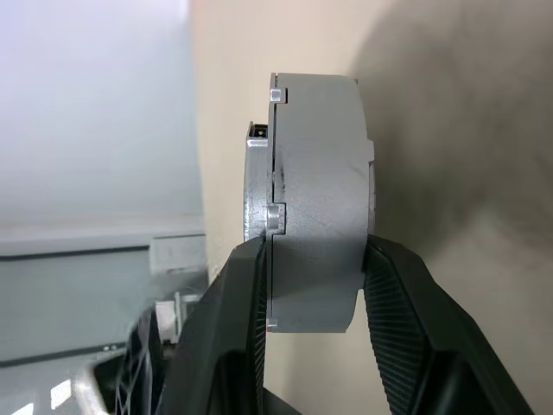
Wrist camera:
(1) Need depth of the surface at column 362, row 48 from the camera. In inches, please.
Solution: 6.2 inches
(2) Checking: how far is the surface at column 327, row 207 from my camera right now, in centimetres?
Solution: 8.6 centimetres
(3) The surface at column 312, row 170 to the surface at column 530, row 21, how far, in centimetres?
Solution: 7.0 centimetres
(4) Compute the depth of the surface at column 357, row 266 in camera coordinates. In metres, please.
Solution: 0.088 metres
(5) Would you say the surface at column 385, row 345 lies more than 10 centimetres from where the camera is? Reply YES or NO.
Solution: NO
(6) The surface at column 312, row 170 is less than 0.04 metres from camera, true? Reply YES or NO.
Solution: NO
